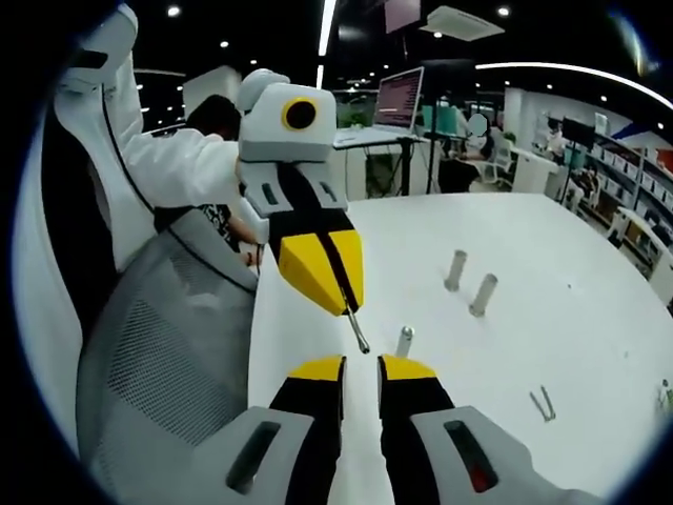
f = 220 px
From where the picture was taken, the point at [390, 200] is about 0.626 m away.
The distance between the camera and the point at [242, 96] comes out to 0.125 m.
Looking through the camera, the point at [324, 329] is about 0.283 m away.
